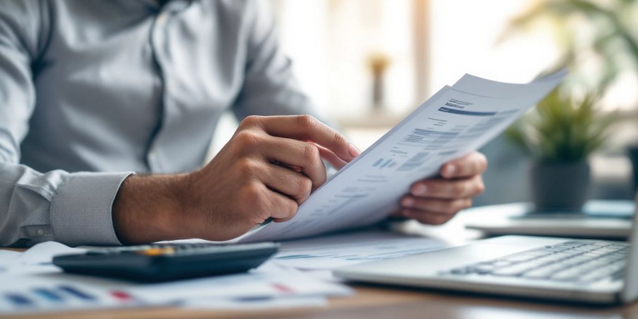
* **farther from lens, the laptop keyboard or the shirt cuff:** The shirt cuff.
* **distance from the white document located at column 409, row 156 to the shirt cuff located at column 86, row 209:** 28.6 cm.
* **closer one (the calculator, the white document located at column 409, row 156):** The calculator.
* **the white document located at column 409, row 156 span:** 32.5 cm.
* **width of the shirt cuff:** 7.0 cm.
* **est. distance the calculator located at column 167, row 260 to the laptop keyboard located at column 558, row 262:** 27.6 cm.
